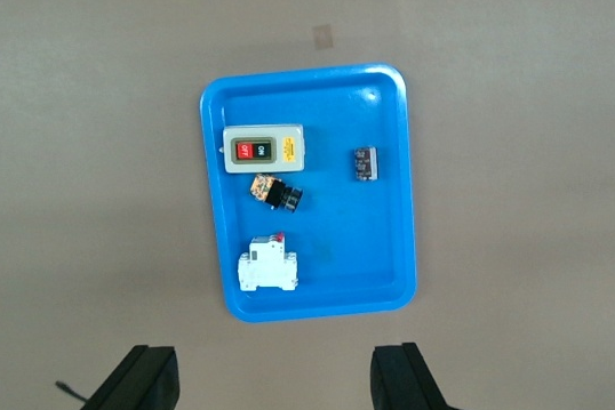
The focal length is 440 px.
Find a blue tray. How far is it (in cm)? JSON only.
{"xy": [349, 231], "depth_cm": 62.6}
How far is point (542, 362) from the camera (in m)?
0.665
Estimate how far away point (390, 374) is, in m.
0.177
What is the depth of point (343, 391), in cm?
67.3
